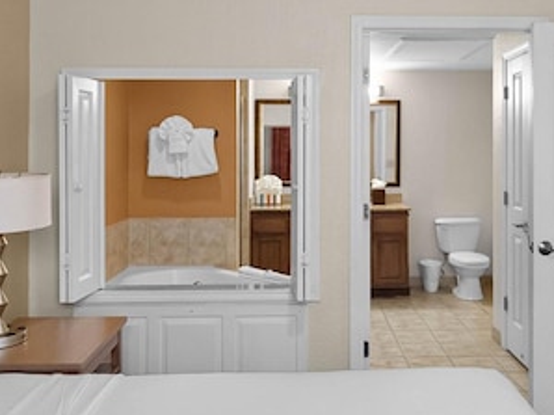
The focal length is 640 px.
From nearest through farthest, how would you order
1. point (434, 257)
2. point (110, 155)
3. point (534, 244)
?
point (534, 244)
point (110, 155)
point (434, 257)

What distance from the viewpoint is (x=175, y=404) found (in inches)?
76.5

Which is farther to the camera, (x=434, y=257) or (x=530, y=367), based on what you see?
(x=434, y=257)

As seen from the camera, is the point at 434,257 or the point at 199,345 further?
the point at 434,257

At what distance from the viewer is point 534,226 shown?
10.4 feet

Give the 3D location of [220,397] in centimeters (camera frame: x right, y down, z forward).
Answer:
(-16, 57, 199)

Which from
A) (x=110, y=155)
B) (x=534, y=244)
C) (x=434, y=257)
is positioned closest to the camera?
(x=534, y=244)

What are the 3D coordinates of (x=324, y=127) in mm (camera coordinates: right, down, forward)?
(255, -426, 3362)

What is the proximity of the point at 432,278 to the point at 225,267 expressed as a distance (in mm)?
3195

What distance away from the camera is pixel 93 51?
337cm

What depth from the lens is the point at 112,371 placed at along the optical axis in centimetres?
298

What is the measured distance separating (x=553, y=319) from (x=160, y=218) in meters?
2.30

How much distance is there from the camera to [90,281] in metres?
3.46

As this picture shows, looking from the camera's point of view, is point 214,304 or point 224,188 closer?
point 214,304

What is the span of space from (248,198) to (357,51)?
1.34 metres

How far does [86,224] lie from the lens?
3435mm

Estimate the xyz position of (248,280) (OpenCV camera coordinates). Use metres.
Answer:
(-0.15, 0.40, 3.63)

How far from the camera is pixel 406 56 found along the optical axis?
5863 millimetres

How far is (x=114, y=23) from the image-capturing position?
3358mm

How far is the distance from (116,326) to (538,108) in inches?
88.5

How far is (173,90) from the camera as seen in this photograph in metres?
3.84

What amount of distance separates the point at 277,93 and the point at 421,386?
10.3 feet

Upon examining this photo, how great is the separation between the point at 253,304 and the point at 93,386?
1.38 m
